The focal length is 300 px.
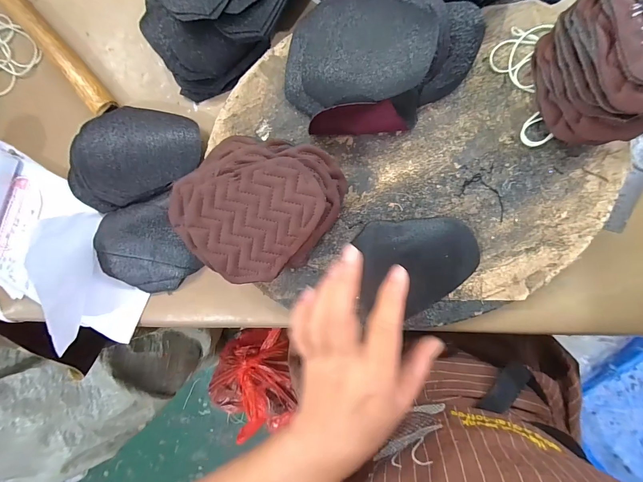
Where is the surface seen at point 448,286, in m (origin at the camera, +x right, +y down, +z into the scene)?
(0.112, 0.040, 0.261)

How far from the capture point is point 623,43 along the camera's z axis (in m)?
0.182

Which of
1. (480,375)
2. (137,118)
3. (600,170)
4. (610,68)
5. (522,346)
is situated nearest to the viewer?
(610,68)

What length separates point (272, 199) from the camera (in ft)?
0.757

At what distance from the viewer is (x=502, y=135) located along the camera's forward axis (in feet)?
0.811

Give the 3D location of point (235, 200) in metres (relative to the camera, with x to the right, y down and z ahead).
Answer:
(-0.067, -0.032, 0.230)

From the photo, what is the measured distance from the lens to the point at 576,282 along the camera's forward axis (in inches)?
10.08

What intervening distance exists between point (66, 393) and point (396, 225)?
0.803 meters

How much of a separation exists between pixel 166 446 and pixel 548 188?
53.54 inches

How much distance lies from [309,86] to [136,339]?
0.725 meters

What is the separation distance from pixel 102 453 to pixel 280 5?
0.947 metres

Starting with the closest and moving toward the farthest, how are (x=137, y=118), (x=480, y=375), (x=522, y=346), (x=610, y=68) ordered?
1. (x=610, y=68)
2. (x=137, y=118)
3. (x=480, y=375)
4. (x=522, y=346)

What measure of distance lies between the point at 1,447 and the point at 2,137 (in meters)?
0.669

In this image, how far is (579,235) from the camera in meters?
0.243

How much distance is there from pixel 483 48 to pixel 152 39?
284 mm

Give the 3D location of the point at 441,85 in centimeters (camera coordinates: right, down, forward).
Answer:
(9.5, -12.3, 23.4)

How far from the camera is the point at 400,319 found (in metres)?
0.198

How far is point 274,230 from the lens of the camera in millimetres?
235

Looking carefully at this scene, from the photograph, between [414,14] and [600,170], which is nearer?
[414,14]

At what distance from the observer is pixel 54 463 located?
2.147ft

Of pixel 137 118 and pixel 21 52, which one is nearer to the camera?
pixel 137 118

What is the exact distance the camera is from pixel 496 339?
361 mm

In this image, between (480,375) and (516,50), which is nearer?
(516,50)
